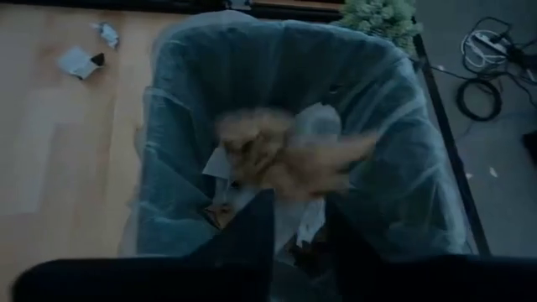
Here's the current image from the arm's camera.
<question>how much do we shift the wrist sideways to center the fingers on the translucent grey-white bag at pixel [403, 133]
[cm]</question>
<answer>right: 7.9</answer>
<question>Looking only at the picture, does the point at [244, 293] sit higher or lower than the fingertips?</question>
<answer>Lower</answer>
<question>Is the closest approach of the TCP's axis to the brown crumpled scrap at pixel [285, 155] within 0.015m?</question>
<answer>No</answer>
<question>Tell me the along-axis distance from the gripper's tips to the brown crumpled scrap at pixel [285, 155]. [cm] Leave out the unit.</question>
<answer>10.8</answer>
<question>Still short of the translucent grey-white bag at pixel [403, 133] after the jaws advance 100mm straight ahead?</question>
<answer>No</answer>
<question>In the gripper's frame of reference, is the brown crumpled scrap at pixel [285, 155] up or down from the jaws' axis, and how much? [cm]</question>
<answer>down: 2.5</answer>
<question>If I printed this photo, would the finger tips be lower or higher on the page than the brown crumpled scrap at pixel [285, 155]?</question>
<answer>Lower</answer>
